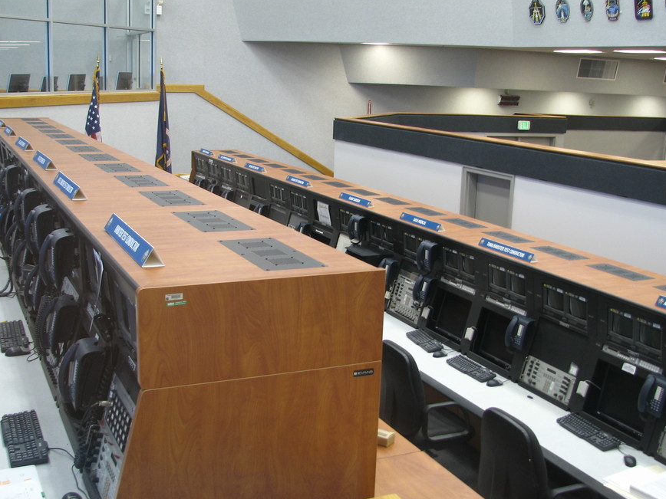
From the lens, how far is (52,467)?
89.4 inches

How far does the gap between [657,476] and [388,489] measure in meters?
1.37

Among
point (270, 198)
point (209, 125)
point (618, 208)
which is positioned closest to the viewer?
point (618, 208)

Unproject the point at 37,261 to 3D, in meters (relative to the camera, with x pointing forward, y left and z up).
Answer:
(3.64, 1.48, -0.06)

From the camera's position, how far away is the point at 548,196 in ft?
21.0

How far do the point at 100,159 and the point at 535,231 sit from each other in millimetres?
3942

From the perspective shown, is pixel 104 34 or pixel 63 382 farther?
pixel 104 34

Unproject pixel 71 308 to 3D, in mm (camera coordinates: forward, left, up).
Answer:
(2552, 921, -208)

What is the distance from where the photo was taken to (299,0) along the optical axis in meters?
12.0

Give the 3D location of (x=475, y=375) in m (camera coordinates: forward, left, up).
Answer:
(4.07, -0.80, -0.71)

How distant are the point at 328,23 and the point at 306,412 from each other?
10775mm

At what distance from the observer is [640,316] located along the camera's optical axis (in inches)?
132

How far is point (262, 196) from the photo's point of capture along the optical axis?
7.47m

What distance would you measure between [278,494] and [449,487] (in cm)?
71

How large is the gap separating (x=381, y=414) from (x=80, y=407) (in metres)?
2.23

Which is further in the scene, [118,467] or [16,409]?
[16,409]

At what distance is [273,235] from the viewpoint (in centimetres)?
235

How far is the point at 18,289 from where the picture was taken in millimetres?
4083

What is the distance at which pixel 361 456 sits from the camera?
201 cm

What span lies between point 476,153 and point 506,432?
4579 millimetres

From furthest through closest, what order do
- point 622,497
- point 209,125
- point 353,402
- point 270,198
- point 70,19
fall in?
1. point 209,125
2. point 70,19
3. point 270,198
4. point 622,497
5. point 353,402

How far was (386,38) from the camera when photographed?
11.3 metres

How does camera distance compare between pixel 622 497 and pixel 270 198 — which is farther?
pixel 270 198
